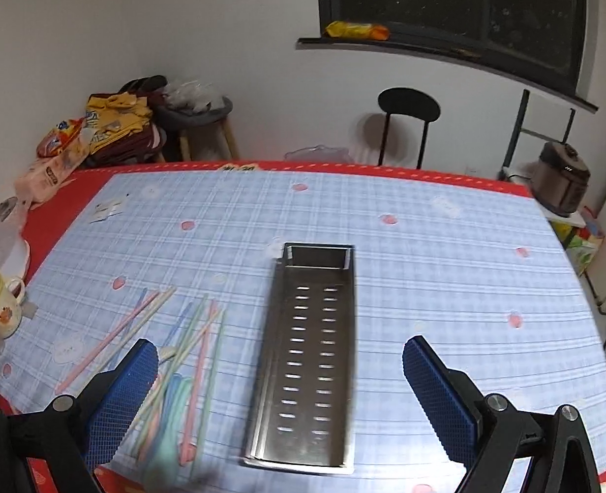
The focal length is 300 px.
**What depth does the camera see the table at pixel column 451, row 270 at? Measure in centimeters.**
43.0

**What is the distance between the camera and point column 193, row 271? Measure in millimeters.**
441

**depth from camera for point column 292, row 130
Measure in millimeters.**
1334

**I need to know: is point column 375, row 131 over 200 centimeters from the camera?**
no

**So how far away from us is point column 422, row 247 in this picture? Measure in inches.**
18.4

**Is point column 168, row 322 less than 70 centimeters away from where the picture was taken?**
yes

